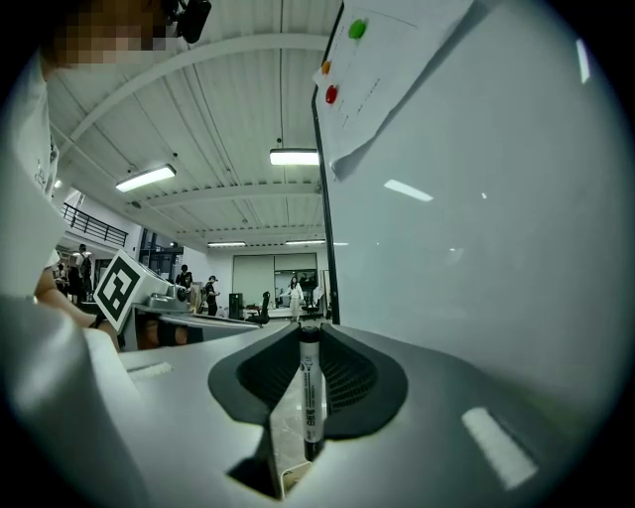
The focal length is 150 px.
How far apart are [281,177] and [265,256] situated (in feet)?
8.395

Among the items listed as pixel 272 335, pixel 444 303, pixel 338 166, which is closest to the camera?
pixel 444 303

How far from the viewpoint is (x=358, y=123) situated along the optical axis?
0.380 ft

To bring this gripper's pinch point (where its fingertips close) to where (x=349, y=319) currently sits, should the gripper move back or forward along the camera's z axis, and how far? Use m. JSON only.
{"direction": "forward", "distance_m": 0.044}

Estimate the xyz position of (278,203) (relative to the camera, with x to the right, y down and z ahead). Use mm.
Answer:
(-762, -969, 2937)

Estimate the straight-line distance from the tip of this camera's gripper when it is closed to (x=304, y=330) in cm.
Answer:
0.8

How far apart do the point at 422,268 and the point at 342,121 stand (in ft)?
0.611

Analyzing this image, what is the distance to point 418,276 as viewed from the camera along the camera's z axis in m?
0.070

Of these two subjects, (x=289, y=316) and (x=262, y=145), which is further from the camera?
(x=289, y=316)

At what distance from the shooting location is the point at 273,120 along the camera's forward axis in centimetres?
126.8

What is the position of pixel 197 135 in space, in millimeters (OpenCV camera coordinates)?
(-1375, -1355, 1209)

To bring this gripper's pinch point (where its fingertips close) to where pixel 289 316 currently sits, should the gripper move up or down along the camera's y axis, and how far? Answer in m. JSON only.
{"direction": "down", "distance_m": 1.834}

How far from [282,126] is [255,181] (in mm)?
1079

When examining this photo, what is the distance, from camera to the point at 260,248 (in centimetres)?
421.0

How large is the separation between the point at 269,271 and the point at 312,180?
9.270ft

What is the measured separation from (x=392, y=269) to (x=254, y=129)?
78.67 inches

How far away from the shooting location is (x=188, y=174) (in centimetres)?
174.1

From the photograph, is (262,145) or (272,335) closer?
(272,335)

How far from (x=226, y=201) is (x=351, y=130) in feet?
10.430

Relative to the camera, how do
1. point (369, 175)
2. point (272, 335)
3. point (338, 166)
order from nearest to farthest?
point (272, 335), point (369, 175), point (338, 166)

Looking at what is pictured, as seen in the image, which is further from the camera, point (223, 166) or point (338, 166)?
point (223, 166)

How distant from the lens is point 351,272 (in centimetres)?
14.8

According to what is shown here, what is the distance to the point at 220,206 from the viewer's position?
9.029 feet

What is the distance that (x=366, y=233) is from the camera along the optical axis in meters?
0.121

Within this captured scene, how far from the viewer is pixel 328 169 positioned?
0.679ft

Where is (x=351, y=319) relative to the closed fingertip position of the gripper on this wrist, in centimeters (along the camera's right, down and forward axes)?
(4.5, 2.0, 4.1)

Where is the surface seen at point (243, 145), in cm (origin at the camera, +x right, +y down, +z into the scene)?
(-89.0, -131.1, 152.1)
